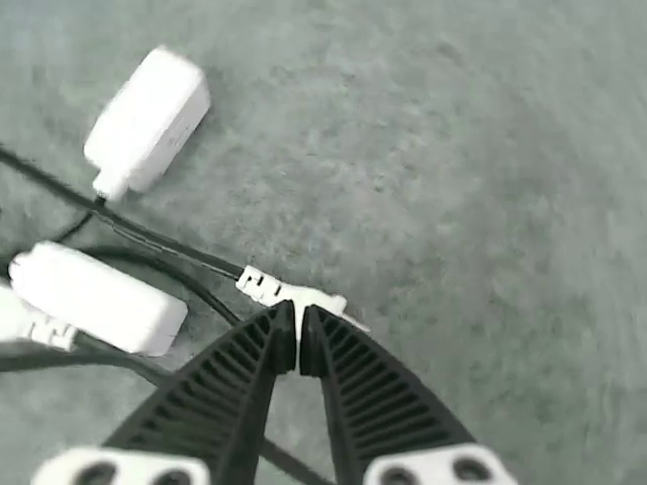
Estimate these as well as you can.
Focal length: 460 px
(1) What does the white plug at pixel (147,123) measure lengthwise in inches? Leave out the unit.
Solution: 2.4
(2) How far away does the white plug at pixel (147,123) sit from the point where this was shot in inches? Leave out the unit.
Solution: 6.7
